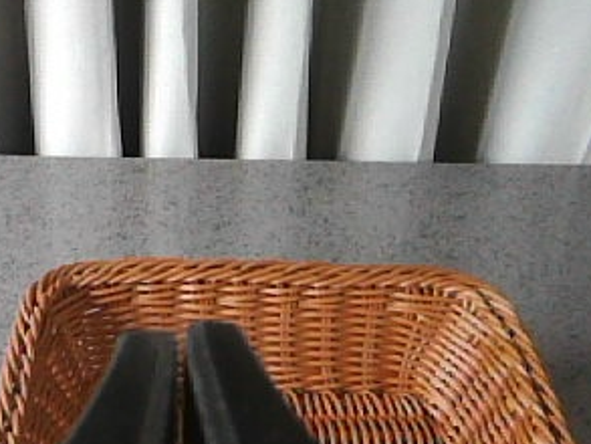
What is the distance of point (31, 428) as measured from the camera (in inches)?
16.98

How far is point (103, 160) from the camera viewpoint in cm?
70.7

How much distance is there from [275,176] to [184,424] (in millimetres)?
606

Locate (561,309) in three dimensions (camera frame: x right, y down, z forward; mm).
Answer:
(158, 51, 618)

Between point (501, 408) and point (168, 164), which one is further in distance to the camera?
point (168, 164)

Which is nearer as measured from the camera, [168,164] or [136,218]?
[136,218]

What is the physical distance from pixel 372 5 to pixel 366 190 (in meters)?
0.130

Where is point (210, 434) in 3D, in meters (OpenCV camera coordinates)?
(-0.008, 0.019, 0.090)

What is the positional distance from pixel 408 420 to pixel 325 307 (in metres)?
0.068

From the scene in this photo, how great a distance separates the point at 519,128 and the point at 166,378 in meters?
0.669

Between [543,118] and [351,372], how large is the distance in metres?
0.296

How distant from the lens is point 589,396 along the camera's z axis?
560 millimetres

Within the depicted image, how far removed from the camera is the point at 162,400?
96 millimetres

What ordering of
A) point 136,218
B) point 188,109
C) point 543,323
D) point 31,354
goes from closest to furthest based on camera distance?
point 31,354
point 543,323
point 136,218
point 188,109

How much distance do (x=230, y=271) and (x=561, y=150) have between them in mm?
339

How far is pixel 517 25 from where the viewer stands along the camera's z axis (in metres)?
0.700

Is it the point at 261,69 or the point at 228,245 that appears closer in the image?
the point at 228,245

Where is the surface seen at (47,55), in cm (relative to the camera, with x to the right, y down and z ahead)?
(-17.3, -11.6, 67.4)

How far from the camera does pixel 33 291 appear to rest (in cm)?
49.1

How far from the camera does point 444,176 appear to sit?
0.727m

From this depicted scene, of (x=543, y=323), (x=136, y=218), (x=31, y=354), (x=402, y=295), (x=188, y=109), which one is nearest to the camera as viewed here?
(x=31, y=354)

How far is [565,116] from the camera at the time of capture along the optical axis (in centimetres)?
72.8

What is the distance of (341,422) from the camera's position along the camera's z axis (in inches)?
19.90
